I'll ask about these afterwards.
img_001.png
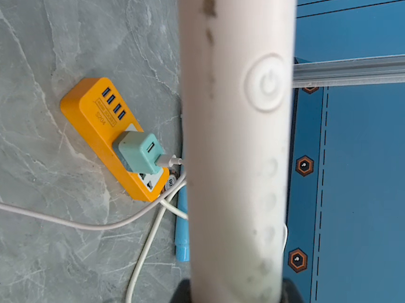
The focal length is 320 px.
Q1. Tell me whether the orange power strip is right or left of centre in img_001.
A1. left

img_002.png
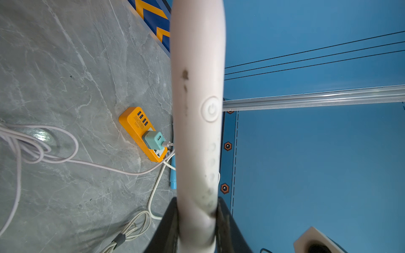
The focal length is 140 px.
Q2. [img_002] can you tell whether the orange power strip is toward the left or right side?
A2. left

